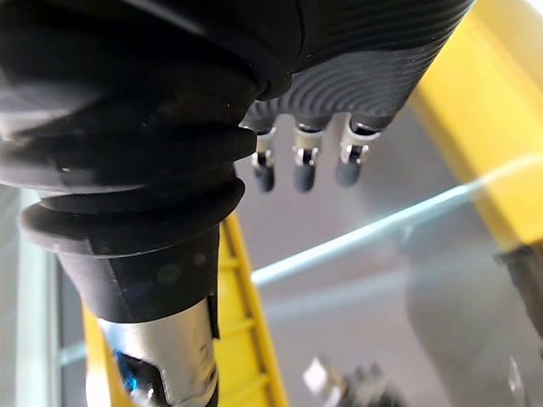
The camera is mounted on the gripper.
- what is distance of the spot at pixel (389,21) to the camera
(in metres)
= 0.068
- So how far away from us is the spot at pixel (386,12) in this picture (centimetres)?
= 6.6
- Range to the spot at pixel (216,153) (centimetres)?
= 6.2
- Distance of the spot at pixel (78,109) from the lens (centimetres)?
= 4.5
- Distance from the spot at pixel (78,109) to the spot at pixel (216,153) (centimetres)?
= 2.7
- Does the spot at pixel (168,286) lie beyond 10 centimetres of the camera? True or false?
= false
